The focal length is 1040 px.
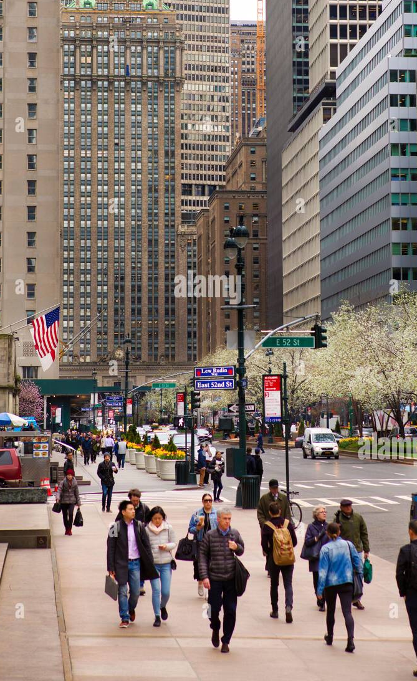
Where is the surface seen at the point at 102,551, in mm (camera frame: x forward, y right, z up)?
(22327, -2265, -4502)

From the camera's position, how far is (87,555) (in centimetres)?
2176

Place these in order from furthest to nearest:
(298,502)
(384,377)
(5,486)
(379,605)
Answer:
(384,377)
(5,486)
(298,502)
(379,605)

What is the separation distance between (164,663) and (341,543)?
8.54 feet

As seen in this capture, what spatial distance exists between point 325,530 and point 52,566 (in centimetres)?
604

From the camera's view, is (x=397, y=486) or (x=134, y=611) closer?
(x=134, y=611)

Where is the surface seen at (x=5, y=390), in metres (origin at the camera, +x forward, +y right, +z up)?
(69.40, -13.55, -3.37)

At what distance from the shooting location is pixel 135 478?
157 feet

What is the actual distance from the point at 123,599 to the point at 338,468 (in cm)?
3974

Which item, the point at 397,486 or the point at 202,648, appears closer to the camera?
the point at 202,648

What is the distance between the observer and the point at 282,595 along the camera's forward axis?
17.0 metres

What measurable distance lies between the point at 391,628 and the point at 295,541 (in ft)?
5.97

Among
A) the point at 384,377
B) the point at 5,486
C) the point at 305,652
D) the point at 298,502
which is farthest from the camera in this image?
the point at 384,377

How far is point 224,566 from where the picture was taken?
12.7 meters

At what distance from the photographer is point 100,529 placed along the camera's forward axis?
26523mm

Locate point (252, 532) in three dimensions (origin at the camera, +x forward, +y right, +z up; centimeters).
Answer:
(2535, 107, -466)

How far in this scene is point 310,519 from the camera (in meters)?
27.7

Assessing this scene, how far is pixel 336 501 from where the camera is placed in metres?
32.2

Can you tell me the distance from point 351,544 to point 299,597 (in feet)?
15.2

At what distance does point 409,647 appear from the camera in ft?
44.8

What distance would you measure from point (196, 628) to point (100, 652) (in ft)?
7.03

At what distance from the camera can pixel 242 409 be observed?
30868 mm

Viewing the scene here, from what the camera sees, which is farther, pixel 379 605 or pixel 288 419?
pixel 288 419
